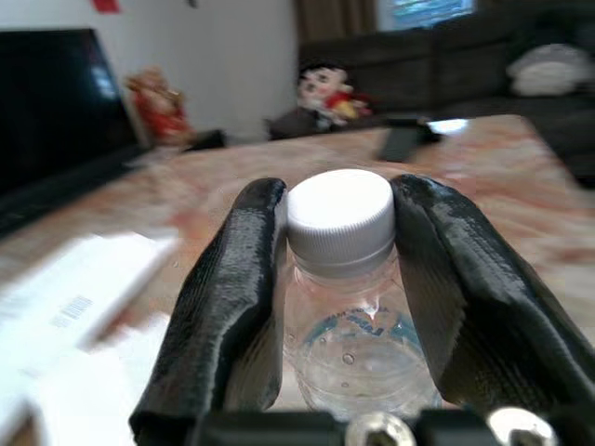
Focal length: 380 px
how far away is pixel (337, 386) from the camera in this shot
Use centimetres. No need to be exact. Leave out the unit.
12

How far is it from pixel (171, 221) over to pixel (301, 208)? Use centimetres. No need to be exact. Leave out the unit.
52

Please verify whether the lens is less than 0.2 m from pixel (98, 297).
No.

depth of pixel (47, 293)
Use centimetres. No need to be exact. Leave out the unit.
36

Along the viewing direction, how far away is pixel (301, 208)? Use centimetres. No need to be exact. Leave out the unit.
9

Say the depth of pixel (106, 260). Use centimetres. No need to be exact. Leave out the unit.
42

